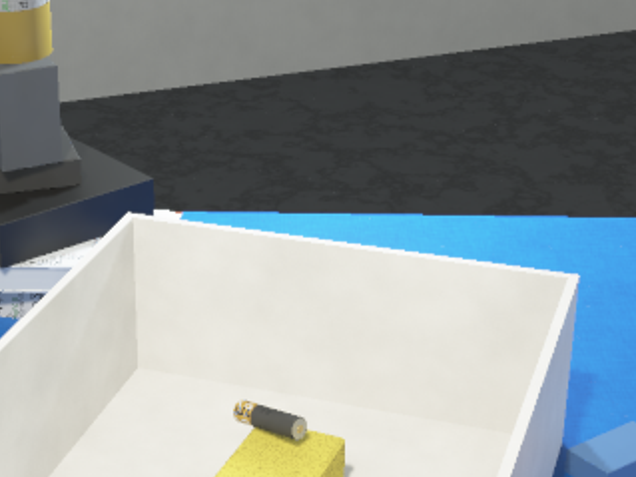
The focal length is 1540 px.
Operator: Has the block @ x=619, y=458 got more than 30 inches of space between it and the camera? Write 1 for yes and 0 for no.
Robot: 1
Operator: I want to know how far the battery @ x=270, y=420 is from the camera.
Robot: 36.8 inches
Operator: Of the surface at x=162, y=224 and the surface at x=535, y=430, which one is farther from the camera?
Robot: the surface at x=162, y=224
